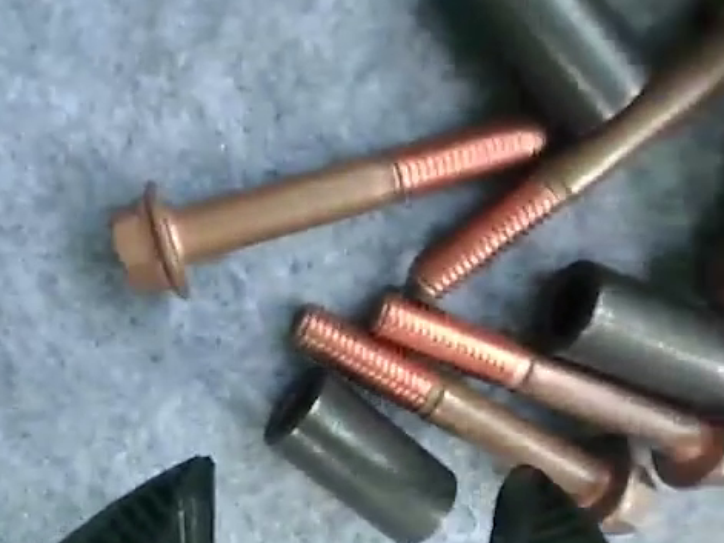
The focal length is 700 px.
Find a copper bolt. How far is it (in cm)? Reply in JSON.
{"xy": [694, 443], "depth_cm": 13.9}
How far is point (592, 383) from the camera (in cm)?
13.5
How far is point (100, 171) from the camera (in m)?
0.12
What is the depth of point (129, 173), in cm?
12.4
